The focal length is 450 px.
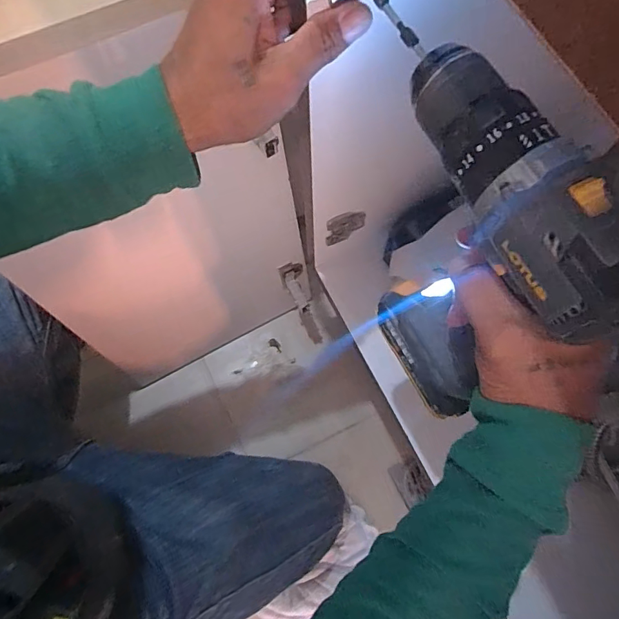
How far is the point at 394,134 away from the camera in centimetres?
50.2

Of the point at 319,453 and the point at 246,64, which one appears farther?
the point at 319,453

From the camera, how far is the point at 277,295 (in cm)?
78.2

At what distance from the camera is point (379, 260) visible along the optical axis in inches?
23.39

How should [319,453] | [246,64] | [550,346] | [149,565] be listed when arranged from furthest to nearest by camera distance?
[319,453] > [149,565] > [246,64] > [550,346]

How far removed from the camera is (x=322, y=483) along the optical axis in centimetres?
59.9

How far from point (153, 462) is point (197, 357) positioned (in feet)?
0.883

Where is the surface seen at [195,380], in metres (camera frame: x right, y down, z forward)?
(-0.193, 0.124, 0.767)

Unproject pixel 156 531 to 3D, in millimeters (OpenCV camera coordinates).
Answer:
(-156, 228, 451)

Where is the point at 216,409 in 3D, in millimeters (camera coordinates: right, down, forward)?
(-156, 171, 757)

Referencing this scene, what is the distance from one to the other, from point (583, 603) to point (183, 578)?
0.488m

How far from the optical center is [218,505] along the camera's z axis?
50.0cm

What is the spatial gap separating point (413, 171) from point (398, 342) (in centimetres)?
25.9

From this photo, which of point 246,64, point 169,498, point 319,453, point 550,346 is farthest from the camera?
point 319,453

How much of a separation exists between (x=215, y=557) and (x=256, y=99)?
1.412 feet

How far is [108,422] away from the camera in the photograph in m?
0.722

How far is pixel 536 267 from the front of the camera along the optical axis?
0.641ft

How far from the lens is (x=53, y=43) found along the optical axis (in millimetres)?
358

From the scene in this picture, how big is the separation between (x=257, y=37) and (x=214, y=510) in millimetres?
447

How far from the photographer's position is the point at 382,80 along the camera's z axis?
468 mm

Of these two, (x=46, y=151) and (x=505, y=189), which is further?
(x=46, y=151)

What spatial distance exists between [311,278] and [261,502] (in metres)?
0.425

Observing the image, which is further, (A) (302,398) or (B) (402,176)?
(A) (302,398)
